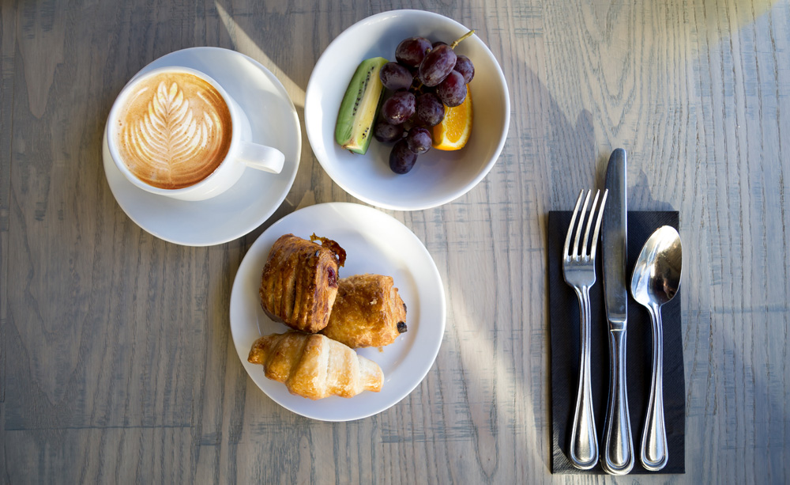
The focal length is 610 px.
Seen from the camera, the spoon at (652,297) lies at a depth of 46.3 centimetres.
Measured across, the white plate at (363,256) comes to 15.8 centimetres.
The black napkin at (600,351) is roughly 9.8 centimetres across.
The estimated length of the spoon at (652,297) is 18.3 centimetres.
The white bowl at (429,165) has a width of 13.4 centimetres.
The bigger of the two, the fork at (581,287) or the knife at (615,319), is the knife.
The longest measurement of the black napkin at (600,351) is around 20.3 centimetres.
